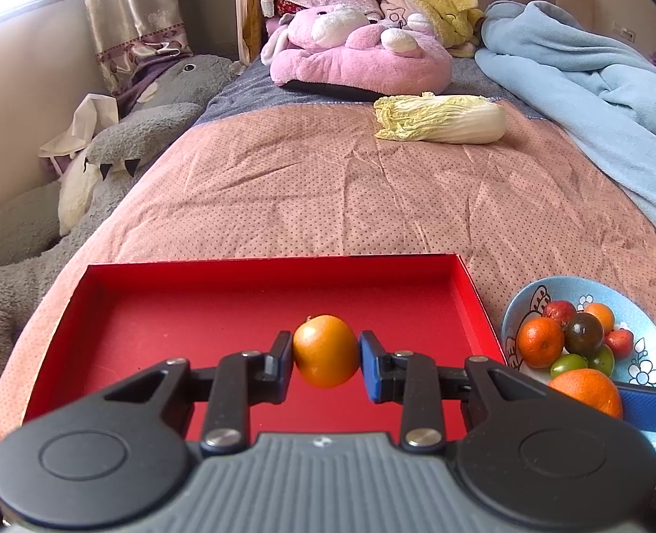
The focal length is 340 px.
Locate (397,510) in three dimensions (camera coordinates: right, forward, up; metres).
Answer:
(0.011, 0.044, -0.039)

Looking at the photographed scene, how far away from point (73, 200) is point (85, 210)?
0.069 meters

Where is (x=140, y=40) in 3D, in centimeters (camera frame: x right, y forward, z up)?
(-79.5, 105.4, 94.9)

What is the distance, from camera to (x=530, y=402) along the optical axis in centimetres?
6.4

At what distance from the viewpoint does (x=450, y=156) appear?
439 mm

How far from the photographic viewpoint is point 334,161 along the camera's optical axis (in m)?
0.437

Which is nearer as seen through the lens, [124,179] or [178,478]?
[178,478]

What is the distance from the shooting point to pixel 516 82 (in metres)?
0.652

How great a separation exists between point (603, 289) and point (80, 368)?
1.602 ft

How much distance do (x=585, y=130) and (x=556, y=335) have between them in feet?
1.526

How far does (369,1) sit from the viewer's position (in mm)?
971

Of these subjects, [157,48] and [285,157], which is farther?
[157,48]

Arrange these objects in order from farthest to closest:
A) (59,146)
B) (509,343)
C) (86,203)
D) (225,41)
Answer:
1. (225,41)
2. (59,146)
3. (86,203)
4. (509,343)

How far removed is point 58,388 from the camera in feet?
0.639

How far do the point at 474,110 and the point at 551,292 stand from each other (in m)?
0.310

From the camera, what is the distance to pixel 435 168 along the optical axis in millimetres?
433

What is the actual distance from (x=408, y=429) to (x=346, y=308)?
0.214 m

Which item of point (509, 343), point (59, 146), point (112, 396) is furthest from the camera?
point (59, 146)

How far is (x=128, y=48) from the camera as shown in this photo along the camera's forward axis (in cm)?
107.1

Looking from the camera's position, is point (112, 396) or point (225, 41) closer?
point (112, 396)

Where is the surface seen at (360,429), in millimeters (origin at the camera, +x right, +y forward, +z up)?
(22, 209, -108)

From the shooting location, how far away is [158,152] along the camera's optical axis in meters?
0.762

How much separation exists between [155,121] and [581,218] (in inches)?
37.09
